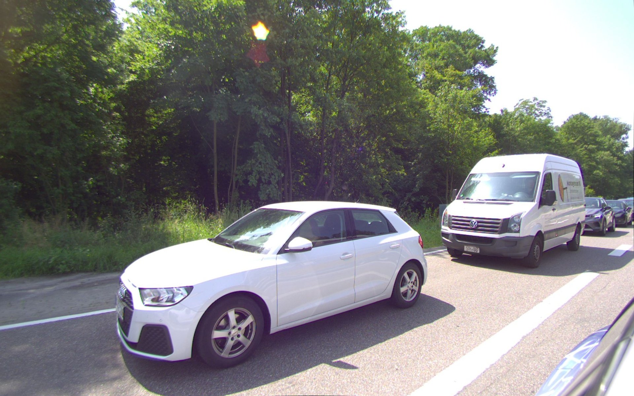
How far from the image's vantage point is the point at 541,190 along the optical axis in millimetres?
7277

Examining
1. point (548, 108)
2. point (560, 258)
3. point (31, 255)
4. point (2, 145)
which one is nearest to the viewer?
point (31, 255)

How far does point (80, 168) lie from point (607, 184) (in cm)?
8778

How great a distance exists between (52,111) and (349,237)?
892cm

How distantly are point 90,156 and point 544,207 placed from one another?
14.0m

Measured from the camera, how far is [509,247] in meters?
6.75

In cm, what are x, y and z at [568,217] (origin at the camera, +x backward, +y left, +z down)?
(-845, -659, 59)

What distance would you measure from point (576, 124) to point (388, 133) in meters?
51.2

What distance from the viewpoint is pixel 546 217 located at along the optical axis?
7233mm

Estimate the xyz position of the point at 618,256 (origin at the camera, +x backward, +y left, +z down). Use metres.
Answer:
(-8.08, -7.54, 1.49)

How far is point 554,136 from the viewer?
47.6 meters

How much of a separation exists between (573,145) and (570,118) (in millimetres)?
9497

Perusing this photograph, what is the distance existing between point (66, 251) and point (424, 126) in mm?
33310

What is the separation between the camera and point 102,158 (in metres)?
12.0

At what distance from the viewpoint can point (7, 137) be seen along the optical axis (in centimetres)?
851

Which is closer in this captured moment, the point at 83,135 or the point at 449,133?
the point at 83,135

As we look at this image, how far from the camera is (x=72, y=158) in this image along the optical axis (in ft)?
33.7

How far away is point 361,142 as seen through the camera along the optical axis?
20950mm

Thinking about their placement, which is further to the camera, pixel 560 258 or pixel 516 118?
pixel 516 118

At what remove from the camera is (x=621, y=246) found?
31.9 ft

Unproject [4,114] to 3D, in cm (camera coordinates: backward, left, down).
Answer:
(-831, 782, -194)

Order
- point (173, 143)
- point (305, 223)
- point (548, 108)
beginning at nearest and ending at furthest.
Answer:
point (305, 223) < point (173, 143) < point (548, 108)

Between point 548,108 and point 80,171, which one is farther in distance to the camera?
point 548,108
